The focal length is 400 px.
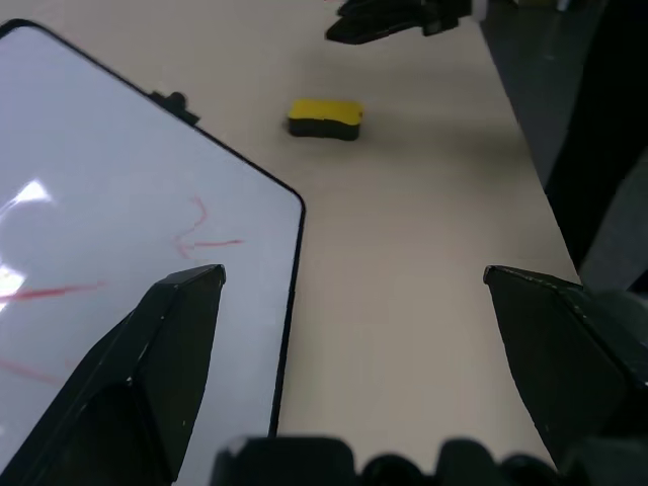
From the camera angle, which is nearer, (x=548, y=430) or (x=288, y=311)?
(x=548, y=430)

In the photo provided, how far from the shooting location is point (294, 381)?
21.4 centimetres

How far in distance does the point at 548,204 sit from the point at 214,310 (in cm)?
29.6

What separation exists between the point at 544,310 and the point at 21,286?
184mm

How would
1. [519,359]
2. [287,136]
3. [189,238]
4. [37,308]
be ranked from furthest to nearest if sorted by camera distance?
[287,136] → [189,238] → [37,308] → [519,359]

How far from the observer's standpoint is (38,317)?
158mm

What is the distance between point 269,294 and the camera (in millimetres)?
238

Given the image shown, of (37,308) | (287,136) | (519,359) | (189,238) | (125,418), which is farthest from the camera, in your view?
(287,136)

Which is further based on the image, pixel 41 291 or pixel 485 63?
pixel 485 63

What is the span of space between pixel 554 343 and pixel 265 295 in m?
0.180

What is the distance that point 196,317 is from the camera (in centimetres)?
8.3

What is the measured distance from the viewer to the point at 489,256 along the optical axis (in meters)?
0.275

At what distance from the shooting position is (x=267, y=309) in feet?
0.761

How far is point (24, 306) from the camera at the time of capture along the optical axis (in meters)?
0.157

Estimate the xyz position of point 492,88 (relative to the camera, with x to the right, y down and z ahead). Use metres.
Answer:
(0.182, -0.169, 0.429)

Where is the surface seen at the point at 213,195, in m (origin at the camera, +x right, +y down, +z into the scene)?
(-0.069, -0.030, 0.248)

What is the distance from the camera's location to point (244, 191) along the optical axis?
27.0cm

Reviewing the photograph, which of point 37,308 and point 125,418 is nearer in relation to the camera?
point 125,418

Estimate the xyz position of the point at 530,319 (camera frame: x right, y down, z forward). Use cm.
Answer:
(4.3, 1.6, 8.3)

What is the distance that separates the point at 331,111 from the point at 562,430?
325 mm

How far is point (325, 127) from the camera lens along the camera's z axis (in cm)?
35.5

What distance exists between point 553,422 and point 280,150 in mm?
315

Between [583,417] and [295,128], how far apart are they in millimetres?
330
